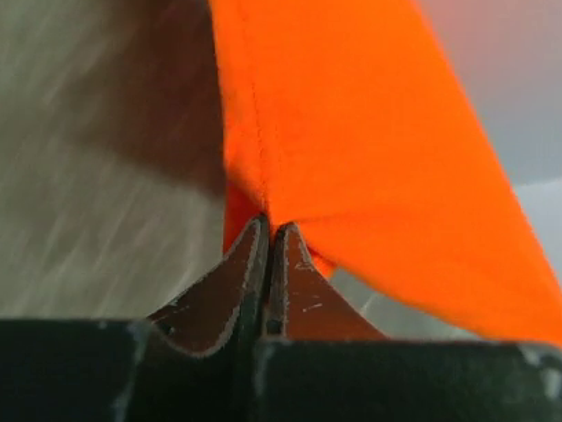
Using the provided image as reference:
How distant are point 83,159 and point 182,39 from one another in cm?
17.2

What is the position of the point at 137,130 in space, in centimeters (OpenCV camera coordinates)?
(-12.4, -7.0, 46.6)

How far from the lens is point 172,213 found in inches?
18.94

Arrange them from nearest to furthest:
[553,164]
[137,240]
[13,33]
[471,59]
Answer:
[13,33] → [137,240] → [471,59] → [553,164]

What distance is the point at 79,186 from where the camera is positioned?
16.40 inches

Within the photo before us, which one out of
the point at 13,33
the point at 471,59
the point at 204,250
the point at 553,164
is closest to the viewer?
the point at 13,33

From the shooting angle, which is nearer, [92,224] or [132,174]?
[92,224]

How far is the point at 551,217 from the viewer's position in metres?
0.92

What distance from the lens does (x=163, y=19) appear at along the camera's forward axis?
0.51 m

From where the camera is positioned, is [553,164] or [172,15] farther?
[553,164]

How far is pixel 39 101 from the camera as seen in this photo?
40.1 cm

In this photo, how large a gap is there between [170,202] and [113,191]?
5.6cm

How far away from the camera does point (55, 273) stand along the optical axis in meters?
0.39

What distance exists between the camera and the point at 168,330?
7.7 centimetres

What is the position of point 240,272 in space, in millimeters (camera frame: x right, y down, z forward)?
(-8, 11, 104)

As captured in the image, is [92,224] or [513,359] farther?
[92,224]

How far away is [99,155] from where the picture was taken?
17.09 inches

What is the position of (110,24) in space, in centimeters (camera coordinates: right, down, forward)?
(-14.8, -16.3, 46.2)

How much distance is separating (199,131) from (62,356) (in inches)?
19.65

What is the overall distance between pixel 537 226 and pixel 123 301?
0.76 meters

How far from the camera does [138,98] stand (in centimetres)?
47.1

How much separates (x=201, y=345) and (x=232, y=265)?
3.9 cm

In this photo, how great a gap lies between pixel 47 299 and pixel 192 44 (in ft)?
0.92
